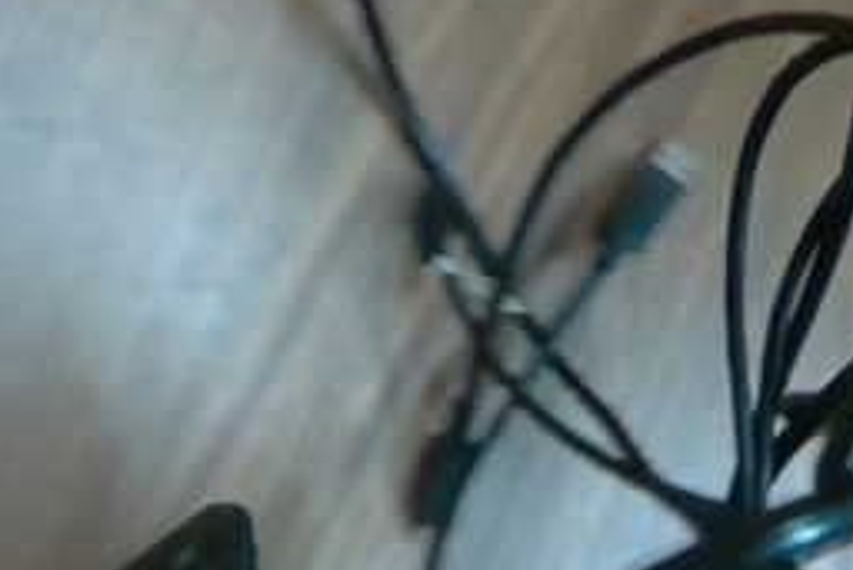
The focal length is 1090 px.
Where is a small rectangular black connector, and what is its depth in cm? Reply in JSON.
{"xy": [664, 171], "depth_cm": 31.7}
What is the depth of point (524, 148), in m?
0.30
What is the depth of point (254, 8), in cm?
27.7
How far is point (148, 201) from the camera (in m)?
0.26
